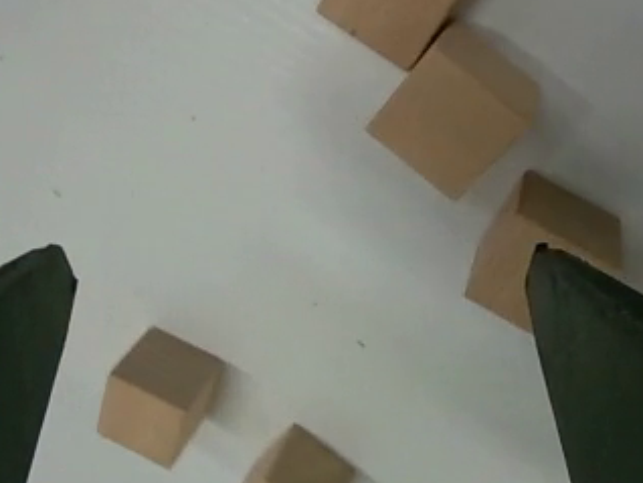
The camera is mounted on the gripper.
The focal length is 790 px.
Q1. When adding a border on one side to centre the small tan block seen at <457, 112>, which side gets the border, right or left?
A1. right

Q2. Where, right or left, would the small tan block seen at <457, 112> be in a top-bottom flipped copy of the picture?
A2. right

